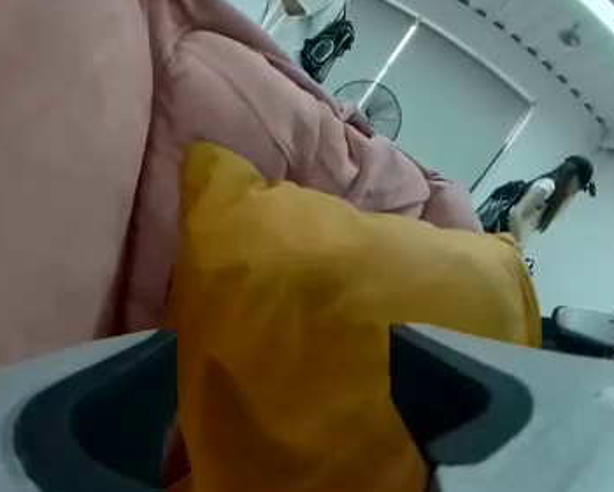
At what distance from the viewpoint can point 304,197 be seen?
6.62 inches

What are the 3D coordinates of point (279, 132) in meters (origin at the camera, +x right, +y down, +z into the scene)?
(-0.021, -0.089, 0.196)

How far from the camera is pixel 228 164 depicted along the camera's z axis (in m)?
0.158

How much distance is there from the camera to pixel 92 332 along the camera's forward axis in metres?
0.129

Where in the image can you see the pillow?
(292, 336)

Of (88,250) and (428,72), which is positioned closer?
(88,250)

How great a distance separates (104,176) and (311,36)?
1.570 metres

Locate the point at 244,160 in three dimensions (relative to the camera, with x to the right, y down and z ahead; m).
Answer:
(-0.042, -0.057, 0.168)

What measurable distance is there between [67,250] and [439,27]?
385.5 centimetres

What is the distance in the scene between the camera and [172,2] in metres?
0.125

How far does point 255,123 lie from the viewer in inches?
7.20

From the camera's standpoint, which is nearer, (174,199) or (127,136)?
(127,136)

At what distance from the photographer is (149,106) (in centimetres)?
13.9

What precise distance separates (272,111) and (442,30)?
3688 mm

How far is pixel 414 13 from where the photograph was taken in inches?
93.23

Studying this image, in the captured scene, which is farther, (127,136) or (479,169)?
(479,169)

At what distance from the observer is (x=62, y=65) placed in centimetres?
7.0

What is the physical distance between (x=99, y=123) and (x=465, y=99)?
370.6cm
